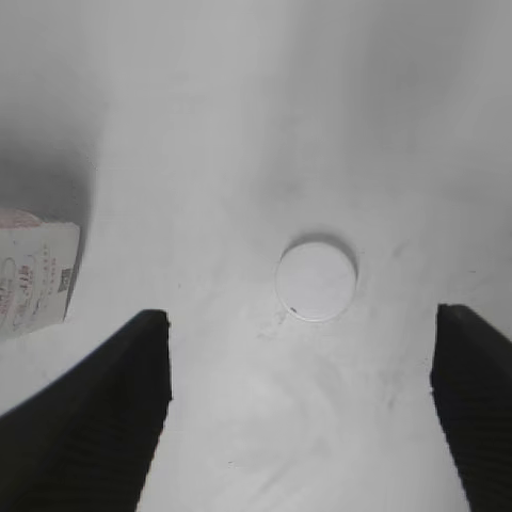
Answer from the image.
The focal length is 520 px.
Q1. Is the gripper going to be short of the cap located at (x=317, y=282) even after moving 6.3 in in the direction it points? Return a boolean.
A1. False

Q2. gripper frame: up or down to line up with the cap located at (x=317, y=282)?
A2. Down

